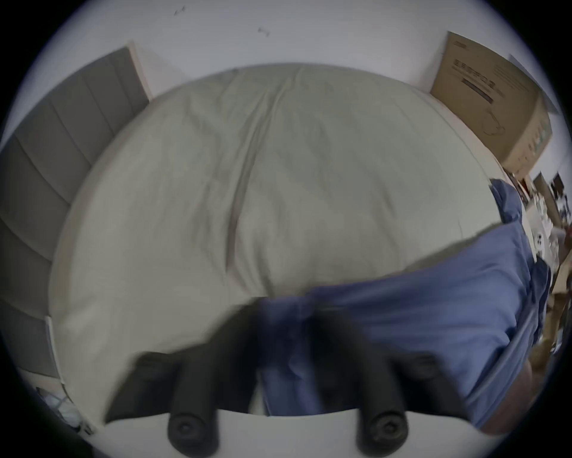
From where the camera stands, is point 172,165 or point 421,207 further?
point 172,165

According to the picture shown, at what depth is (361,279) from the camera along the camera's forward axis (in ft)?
0.369

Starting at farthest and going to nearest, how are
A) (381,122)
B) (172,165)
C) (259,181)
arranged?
(381,122)
(172,165)
(259,181)

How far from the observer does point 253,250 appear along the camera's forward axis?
125mm

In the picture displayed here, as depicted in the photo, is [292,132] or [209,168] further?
[292,132]

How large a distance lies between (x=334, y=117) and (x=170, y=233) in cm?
26.4

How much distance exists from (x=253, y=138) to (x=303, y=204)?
11.6 centimetres

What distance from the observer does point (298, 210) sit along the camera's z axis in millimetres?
139

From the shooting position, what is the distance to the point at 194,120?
0.770 feet

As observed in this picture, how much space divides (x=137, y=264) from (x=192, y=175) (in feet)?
0.366

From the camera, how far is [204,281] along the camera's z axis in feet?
0.378

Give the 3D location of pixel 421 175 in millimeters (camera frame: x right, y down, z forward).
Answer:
(168, -67, 160)

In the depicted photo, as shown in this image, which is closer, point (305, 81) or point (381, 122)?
point (381, 122)

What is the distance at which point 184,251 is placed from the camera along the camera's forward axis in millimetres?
126

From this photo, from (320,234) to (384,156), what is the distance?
0.451 ft

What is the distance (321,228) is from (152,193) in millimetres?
195

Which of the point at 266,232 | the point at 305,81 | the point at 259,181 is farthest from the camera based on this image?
the point at 305,81

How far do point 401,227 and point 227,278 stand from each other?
0.497 feet

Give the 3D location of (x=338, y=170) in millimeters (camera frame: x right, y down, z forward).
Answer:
(53, -60, 159)

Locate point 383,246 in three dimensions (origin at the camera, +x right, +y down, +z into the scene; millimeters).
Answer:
(79, 13, 122)

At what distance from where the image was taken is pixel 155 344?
3.56 inches

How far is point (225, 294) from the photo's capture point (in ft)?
0.364

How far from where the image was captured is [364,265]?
0.117 m
